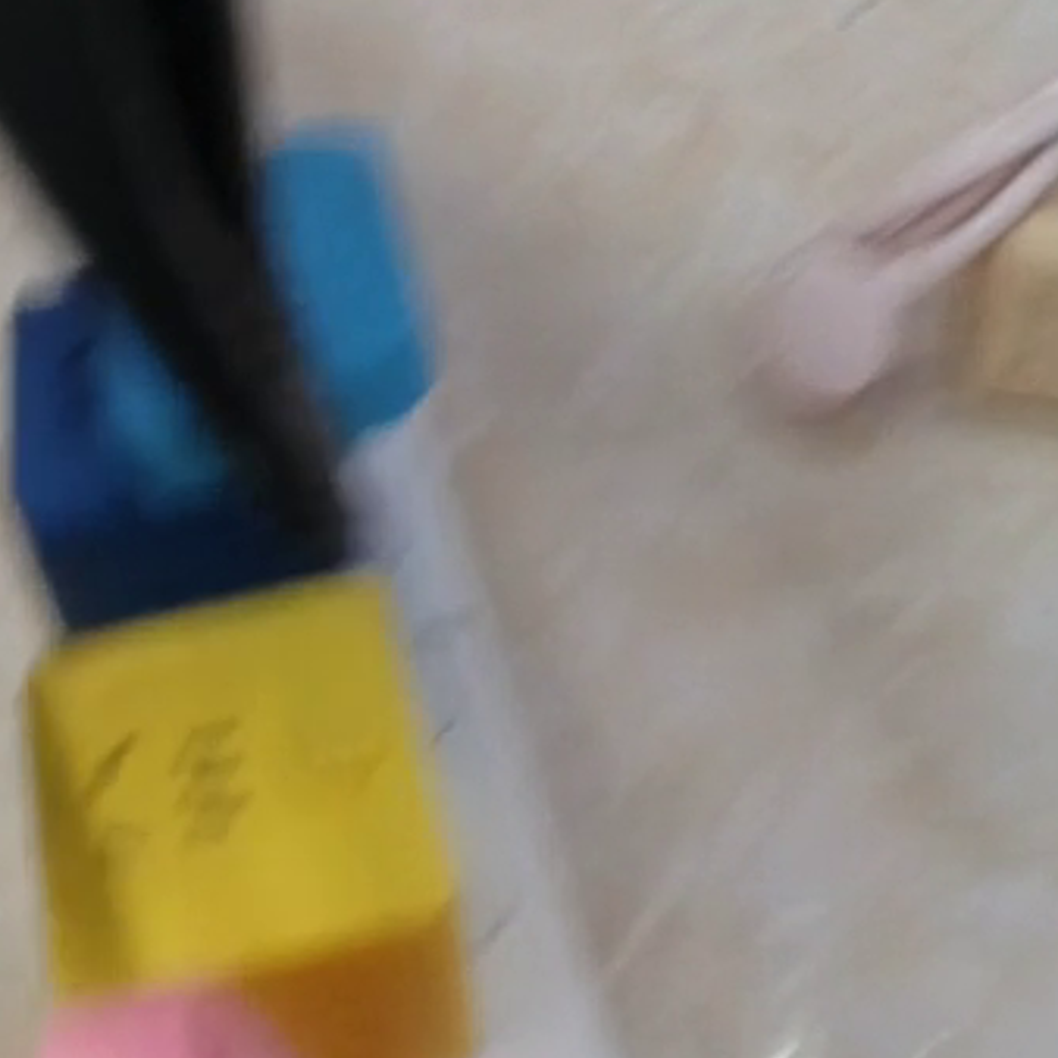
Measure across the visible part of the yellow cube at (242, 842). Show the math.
Real size ~ 5.6 cm
Edges: (46, 863), (438, 822)
Apparent size = sqrt((438 - 46)**2 + (863 - 822)**2) = 394 px
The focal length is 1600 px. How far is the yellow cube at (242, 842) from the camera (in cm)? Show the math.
Distance from the camera = focal length * real size / apparent size = 1600 * 5.6 / 394 = 22.7 cm
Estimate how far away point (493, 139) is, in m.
0.467
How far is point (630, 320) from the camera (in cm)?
41.3
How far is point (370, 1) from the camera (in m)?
0.520
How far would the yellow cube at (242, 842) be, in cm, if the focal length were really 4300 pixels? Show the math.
Distance from the camera = focal length * real size / apparent size = 4300 * 5.6 / 394 = 61.1 cm
